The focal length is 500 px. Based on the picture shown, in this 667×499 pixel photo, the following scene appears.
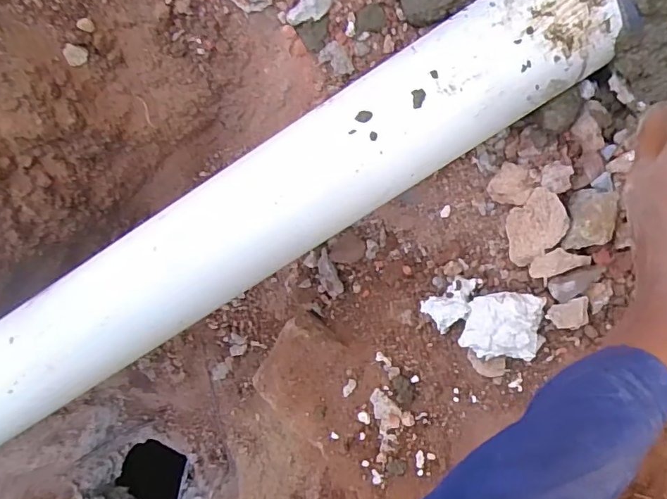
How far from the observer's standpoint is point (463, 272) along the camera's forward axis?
433 mm

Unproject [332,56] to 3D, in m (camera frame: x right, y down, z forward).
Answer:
(0.000, -0.162, 0.421)

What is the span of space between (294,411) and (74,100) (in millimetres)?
349

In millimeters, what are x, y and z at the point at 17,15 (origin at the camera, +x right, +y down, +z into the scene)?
(-251, -185, 405)

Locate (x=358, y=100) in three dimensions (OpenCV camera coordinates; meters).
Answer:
(0.017, -0.103, 0.348)

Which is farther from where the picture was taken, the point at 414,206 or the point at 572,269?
the point at 414,206

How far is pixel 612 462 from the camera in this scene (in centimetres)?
21.1

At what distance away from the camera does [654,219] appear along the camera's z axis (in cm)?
24.1

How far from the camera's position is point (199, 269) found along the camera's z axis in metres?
0.404

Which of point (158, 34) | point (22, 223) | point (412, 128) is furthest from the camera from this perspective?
point (22, 223)

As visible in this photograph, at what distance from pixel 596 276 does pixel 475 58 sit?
190 millimetres

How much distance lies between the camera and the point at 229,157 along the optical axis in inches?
21.27

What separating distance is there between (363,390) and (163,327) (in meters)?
0.191

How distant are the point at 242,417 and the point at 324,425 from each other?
239 mm

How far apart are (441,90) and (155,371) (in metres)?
0.679

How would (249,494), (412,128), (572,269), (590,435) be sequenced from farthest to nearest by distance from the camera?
(249,494) > (572,269) > (412,128) > (590,435)

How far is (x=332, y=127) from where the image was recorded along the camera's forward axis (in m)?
0.349

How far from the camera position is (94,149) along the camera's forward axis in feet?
1.609

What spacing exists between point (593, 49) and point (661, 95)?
0.192ft

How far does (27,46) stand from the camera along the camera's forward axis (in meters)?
0.413

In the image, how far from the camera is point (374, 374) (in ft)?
1.551

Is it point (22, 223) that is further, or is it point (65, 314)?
point (22, 223)
